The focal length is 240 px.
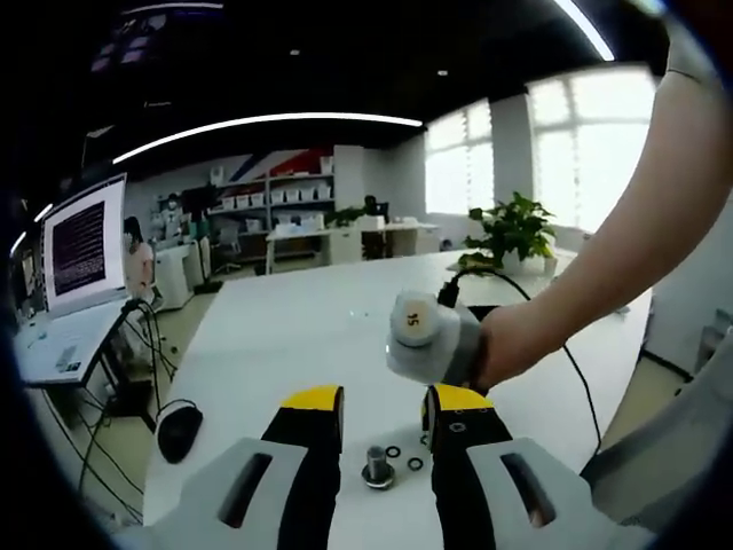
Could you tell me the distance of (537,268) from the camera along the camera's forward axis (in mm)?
1005

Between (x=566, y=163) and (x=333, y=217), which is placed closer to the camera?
(x=566, y=163)

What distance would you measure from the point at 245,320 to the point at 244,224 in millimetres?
4985

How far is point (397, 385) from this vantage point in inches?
14.77

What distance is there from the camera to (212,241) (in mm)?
4220

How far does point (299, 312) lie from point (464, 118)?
3.793 meters

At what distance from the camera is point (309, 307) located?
695 millimetres

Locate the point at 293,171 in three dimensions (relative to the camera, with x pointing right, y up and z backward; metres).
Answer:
(-2.033, 2.447, -4.850)

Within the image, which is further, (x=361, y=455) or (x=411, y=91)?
(x=411, y=91)

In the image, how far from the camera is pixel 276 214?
15.899ft

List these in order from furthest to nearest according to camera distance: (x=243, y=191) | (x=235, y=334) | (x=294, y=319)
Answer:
(x=243, y=191), (x=294, y=319), (x=235, y=334)

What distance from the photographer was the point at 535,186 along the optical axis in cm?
210.7

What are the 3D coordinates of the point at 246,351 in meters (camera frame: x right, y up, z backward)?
(-0.303, -0.159, -0.460)

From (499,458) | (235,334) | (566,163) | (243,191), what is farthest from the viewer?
(243,191)

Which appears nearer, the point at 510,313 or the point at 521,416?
the point at 510,313

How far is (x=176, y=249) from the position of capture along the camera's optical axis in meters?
2.501

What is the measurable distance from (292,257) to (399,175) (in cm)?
297.1

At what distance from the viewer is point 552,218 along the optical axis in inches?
79.42

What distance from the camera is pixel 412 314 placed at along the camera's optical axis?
0.173 meters

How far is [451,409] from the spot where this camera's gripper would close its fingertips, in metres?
0.050

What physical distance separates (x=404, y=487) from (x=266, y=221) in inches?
216.14

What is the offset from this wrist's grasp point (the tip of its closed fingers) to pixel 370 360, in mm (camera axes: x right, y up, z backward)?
(-22, -105, -323)

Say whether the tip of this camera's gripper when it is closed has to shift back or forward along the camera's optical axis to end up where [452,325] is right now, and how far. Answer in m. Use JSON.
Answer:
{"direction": "forward", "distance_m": 0.051}

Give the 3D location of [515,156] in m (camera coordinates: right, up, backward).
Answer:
(1.555, 1.440, -2.270)

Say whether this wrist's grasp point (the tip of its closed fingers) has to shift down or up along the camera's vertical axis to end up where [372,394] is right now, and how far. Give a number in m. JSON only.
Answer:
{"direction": "down", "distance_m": 0.133}

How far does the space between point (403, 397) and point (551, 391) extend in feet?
0.848

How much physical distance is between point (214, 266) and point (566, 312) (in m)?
5.400
